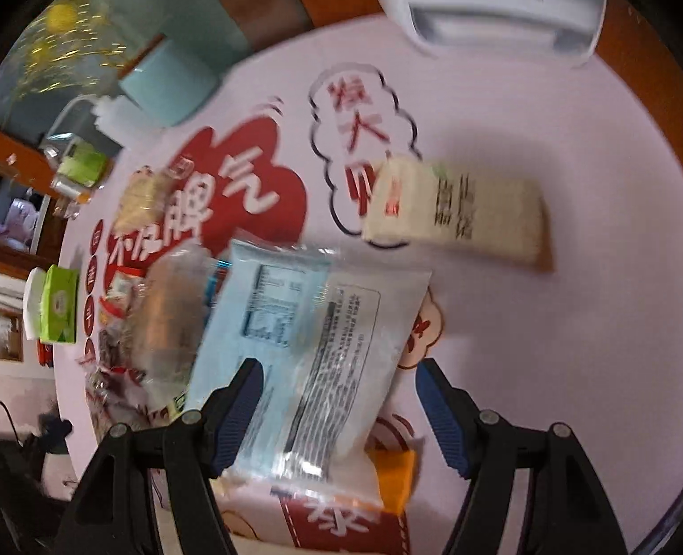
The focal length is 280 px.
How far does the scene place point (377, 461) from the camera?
137 millimetres

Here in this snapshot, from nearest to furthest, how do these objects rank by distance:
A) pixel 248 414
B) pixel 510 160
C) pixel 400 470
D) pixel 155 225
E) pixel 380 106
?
pixel 248 414 < pixel 400 470 < pixel 510 160 < pixel 380 106 < pixel 155 225

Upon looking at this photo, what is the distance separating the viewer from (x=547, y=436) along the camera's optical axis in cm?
6.1

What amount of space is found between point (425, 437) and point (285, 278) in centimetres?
13.2

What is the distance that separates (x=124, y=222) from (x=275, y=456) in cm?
31.4

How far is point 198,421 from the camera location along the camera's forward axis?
72 millimetres

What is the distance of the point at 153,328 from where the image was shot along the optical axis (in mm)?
147

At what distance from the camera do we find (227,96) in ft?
0.927

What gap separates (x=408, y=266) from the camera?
17.2 cm

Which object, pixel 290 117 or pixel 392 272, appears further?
pixel 290 117

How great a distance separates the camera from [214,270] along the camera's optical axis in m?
0.189

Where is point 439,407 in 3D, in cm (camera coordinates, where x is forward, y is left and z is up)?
(8.9, -3.7, -4.8)

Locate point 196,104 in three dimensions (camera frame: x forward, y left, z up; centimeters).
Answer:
(28.4, 20.1, 24.4)

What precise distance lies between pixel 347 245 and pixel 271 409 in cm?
11.6

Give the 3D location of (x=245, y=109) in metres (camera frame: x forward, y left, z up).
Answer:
(0.260, 0.110, 0.197)

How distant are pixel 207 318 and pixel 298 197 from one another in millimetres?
115

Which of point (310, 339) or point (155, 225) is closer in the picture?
point (310, 339)

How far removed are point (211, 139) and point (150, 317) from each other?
0.223 m

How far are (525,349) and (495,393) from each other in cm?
3.4

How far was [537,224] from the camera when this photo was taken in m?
0.141

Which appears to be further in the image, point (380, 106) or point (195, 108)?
point (195, 108)

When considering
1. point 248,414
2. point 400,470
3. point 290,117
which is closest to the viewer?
point 248,414

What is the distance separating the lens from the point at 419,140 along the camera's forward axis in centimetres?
19.0
